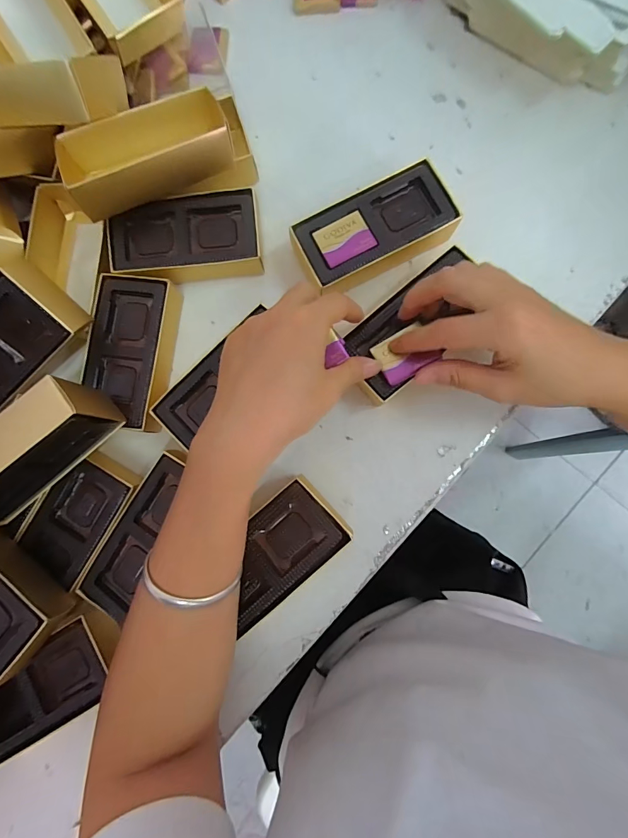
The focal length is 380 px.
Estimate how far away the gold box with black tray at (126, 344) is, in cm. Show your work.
Opposite edges: (155, 278), (128, 428)
Physical size ≈ 11.8 cm
Apparent size = √((155 − 128)² + (428 − 278)²) = 152 px
Distance = focal length × physical size ÷ apparent size = 380 × 11.8 ÷ 152 = 29.5 cm
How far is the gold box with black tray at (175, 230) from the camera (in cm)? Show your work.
Opposite edges: (108, 247), (258, 231)
Physical size ≈ 12.0 cm
Apparent size = √((258 − 108)² + (247 − 231)²) = 151 px
Distance = focal length × physical size ÷ apparent size = 380 × 12.0 ÷ 151 = 30.2 cm
